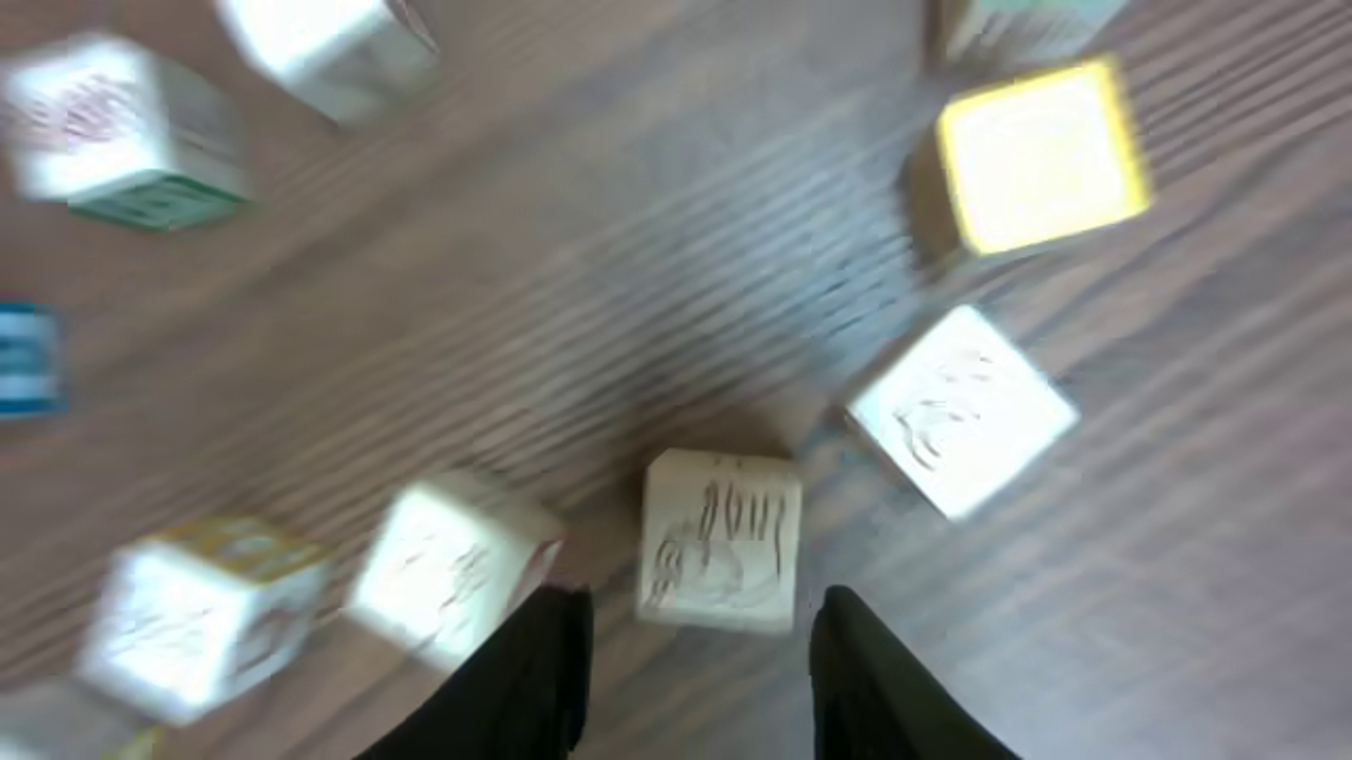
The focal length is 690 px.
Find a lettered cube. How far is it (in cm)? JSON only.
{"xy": [345, 51], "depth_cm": 15.0}
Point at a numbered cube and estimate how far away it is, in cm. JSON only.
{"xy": [960, 410], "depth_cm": 12.8}
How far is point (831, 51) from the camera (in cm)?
16.1
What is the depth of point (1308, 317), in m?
0.15
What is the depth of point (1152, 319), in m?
0.15
